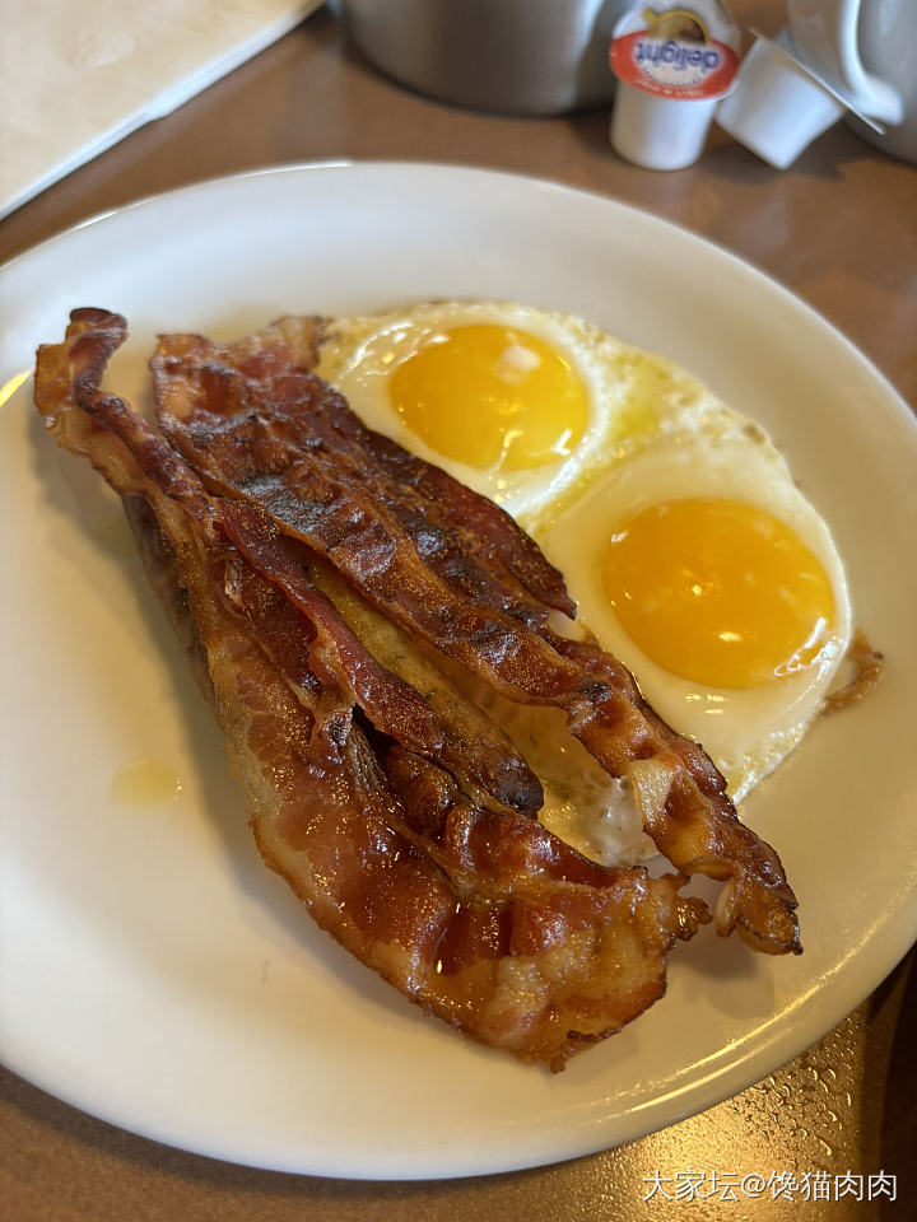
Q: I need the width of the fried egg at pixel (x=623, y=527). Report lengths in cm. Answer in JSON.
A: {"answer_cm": 9.0}
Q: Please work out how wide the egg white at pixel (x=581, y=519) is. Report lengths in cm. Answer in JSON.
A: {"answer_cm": 9.1}
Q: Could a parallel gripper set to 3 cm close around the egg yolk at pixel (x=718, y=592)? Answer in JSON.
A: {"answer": false}
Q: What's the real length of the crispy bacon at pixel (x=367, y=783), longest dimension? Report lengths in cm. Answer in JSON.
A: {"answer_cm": 16.2}
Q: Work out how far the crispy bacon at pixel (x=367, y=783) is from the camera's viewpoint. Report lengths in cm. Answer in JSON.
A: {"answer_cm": 21.2}
